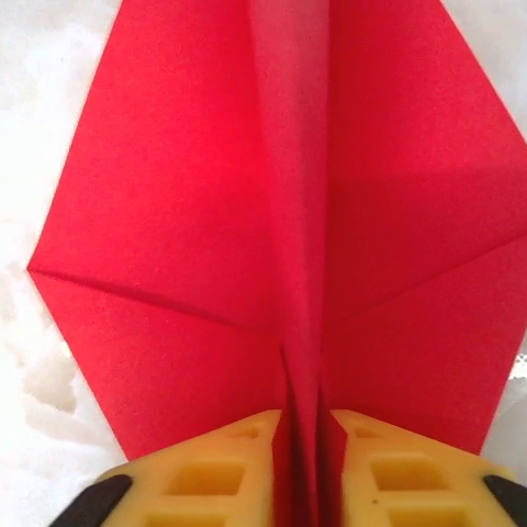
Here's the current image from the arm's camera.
Input: What 3D move, in the hand's own frame, puts the fingertips on the paper plane seen at column 175, row 220?
Output: 31 millimetres to the left / 38 millimetres up / 28 millimetres forward
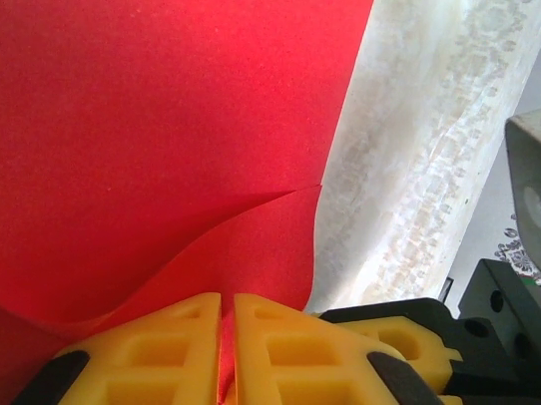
Input: What 3D move, in the hand's own frame, puts the fingertips on the paper seen at column 131, row 105?
Output: 15 millimetres to the left / 54 millimetres up / 11 millimetres back
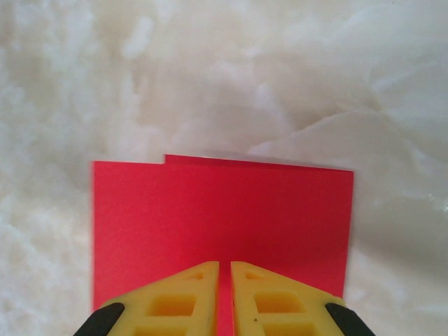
Input: What 3D move, in the hand's own frame, puts the fingertips on the paper seen at column 224, row 210?
Output: 0 millimetres to the left / 0 millimetres up / 39 millimetres forward
